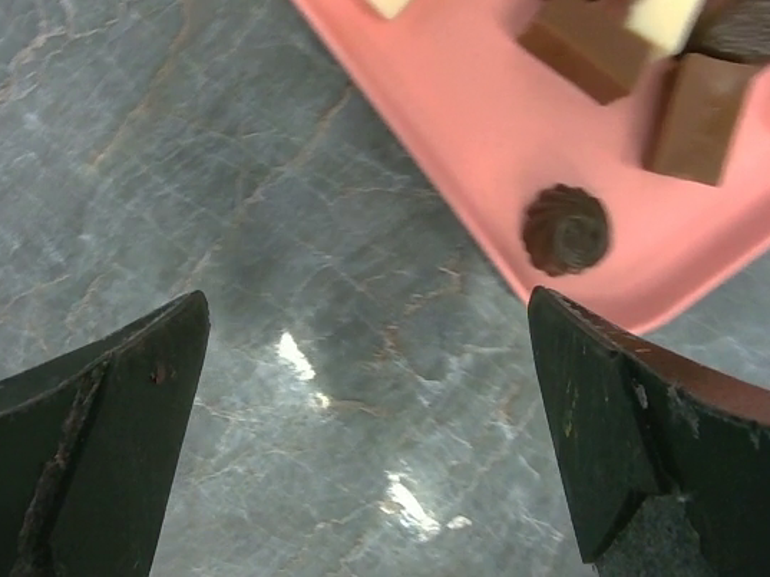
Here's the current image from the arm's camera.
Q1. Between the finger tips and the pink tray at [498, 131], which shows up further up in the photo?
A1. The pink tray at [498, 131].

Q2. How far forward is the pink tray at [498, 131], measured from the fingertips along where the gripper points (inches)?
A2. 2.4 inches.

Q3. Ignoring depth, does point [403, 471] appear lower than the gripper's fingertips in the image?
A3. Yes.

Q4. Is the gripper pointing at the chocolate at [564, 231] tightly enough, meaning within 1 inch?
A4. No.

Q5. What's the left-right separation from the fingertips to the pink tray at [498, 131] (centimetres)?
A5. Right 4.2 centimetres.

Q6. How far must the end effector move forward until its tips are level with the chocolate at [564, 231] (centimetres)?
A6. 2.9 centimetres.

